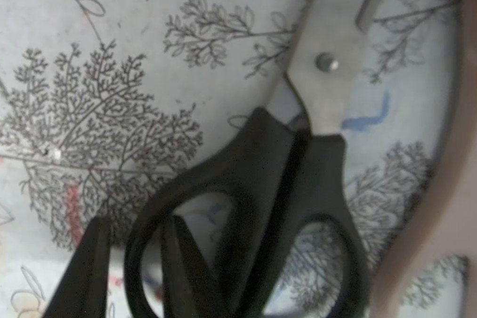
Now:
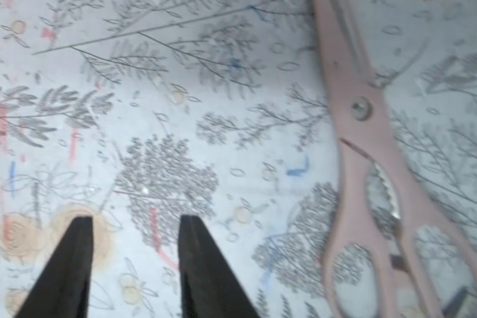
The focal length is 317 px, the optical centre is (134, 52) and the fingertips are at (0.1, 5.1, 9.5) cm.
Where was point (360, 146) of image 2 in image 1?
out of view
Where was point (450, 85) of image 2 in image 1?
out of view
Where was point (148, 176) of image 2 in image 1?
[60, 128]
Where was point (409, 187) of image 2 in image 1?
out of view
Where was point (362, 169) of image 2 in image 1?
out of view
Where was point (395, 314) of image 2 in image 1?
out of view
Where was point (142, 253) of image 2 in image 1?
[52, 259]
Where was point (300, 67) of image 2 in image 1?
out of view
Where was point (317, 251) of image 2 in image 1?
[371, 257]
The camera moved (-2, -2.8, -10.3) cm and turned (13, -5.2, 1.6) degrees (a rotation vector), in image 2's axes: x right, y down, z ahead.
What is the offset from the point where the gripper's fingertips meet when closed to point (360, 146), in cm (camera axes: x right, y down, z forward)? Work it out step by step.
In image 1: out of view, so can't triangulate
Estimated depth ≈ 16.5 cm
Right of the camera ≈ 11.8 cm
Down from the camera ≈ 4.6 cm
Offset = (right, down, depth) − fingertips = (11.8, 4.6, 16.5) − (0.1, 5.1, 9.5) = (11.7, -0.5, 7.0) cm
Would closing now pinch that exact spot? no
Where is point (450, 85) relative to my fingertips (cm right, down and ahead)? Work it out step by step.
In image 1: out of view, so can't triangulate
Estimated depth ≈ 16.7 cm
Right of the camera = (x − centre x) × depth / focal length = (450 − 134) × 16.7 / 317 = 16.6 cm
Down from the camera = (y − centre y) × depth / focal length = (85 − 52) × 16.7 / 317 = 1.7 cm
Offset = (right, down, depth) − fingertips = (16.6, 1.7, 16.7) − (0.1, 5.1, 9.5) = (16.5, -3.4, 7.2) cm
Would closing now pinch that exact spot? no
